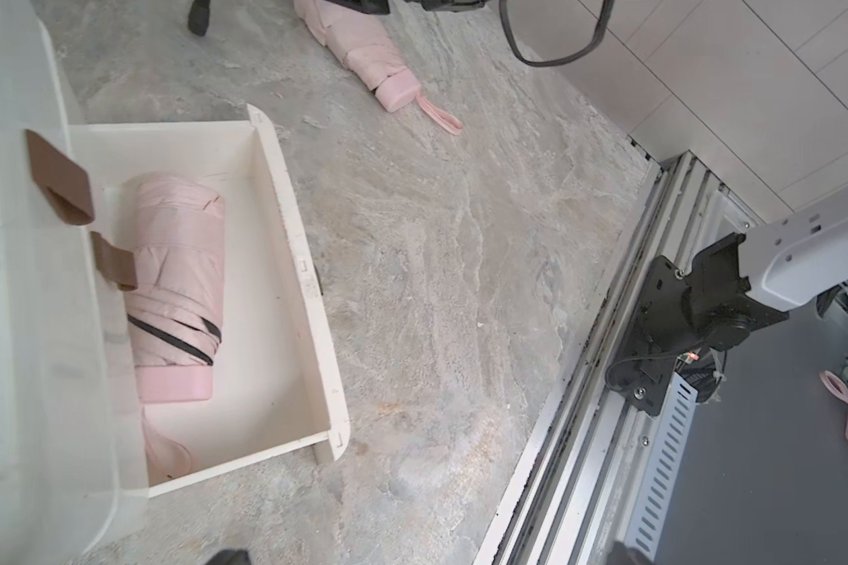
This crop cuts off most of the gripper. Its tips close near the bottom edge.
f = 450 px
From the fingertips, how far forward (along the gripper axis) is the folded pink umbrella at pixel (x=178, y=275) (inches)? 9.5 in.
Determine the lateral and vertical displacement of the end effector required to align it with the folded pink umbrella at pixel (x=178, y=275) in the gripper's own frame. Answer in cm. Move 18.5 cm to the left and 4.2 cm down.
